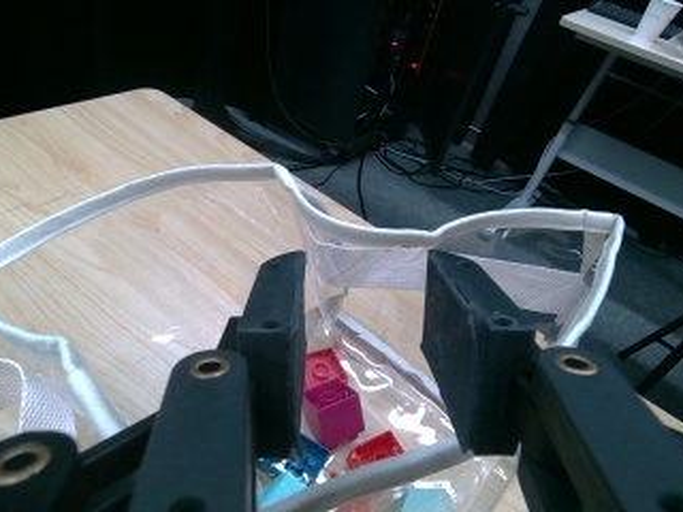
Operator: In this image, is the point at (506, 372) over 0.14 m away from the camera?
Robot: No
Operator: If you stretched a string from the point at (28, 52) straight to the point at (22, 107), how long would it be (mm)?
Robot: About 154 mm
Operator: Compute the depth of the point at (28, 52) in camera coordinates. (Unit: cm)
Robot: About 118.2 cm
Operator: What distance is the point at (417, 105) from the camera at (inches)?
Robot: About 79.3 in
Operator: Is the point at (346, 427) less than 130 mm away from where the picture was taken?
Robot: No
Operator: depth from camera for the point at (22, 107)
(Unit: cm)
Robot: About 124.8 cm
